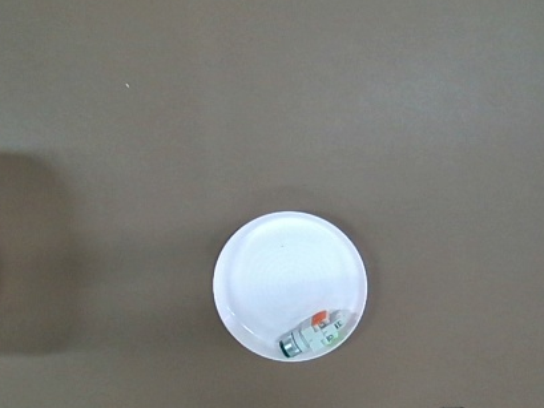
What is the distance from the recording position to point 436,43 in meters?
0.58

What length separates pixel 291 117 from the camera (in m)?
0.61

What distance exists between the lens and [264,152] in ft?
2.04

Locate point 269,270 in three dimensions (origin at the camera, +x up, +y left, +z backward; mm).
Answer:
(-82, 2, -629)

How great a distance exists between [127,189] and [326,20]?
31.0 centimetres

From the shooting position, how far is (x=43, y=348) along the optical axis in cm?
68.0

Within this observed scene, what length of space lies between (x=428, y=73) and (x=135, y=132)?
353mm

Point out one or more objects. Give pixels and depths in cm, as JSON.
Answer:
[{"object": "pink plate", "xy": [282, 269], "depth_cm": 62.7}]

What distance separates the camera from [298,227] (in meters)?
0.62

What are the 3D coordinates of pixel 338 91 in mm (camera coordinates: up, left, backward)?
(131, -78, -602)

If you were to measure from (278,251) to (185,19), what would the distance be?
29.2 cm

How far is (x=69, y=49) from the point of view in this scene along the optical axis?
639 millimetres

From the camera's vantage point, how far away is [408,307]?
0.61 m

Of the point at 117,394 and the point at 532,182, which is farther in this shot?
the point at 117,394

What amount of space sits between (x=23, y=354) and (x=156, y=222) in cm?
25.0

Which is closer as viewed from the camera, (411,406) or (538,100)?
(538,100)

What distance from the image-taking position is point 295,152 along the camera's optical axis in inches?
24.22
